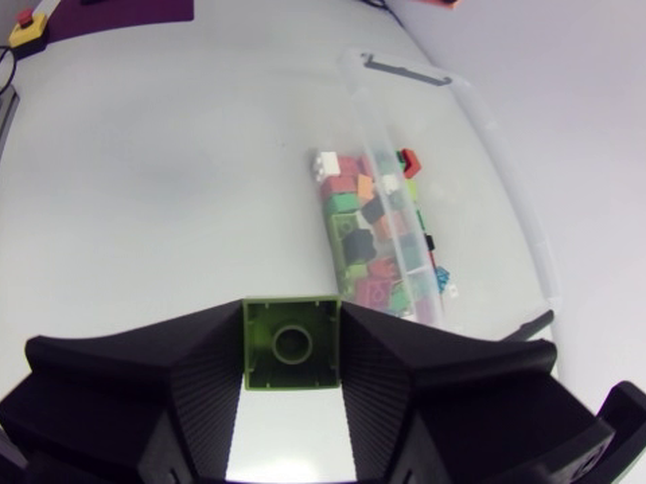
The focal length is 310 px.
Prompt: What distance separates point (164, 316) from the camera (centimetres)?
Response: 27.0 centimetres

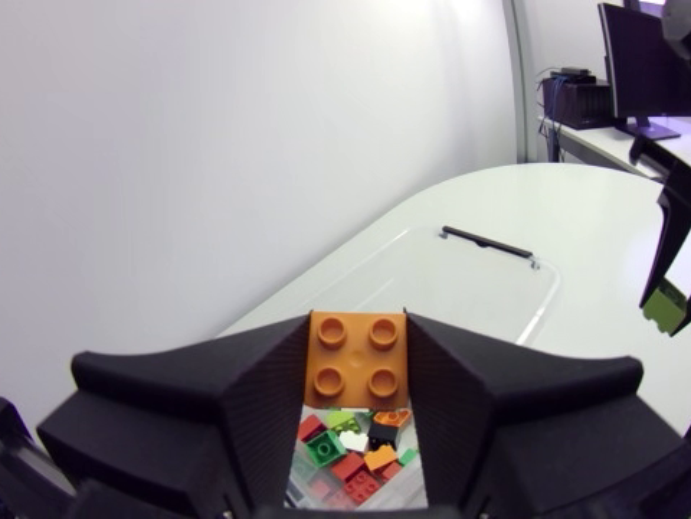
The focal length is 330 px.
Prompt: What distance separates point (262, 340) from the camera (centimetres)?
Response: 7.3 centimetres

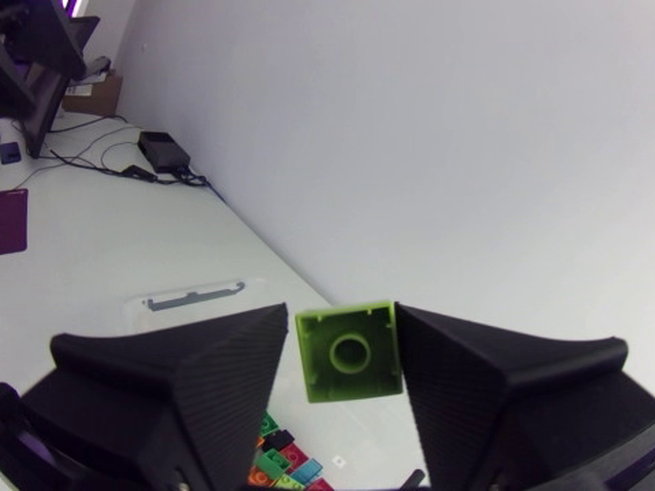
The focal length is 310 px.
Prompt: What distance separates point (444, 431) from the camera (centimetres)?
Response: 6.3 centimetres

